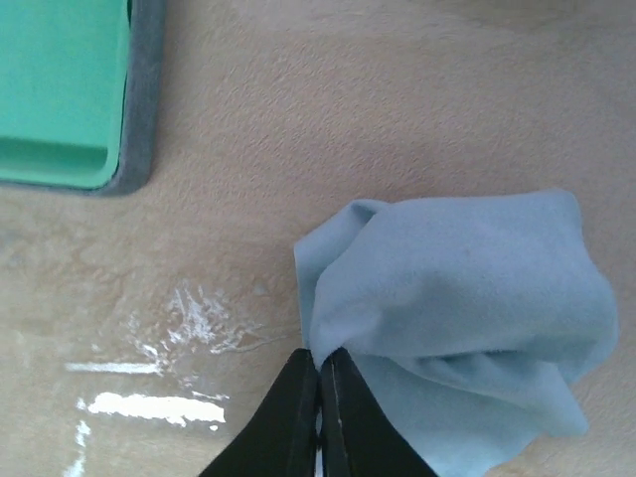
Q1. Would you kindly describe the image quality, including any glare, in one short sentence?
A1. The image is somewhat soft, with bright glare reflecting off the surface at the lower left.

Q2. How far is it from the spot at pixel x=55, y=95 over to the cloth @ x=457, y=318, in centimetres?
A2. 11.6 cm.

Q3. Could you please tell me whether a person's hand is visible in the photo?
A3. No, none is visible.

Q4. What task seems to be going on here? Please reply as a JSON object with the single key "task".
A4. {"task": "picking up or moving a light blue cloth with a gripper"}

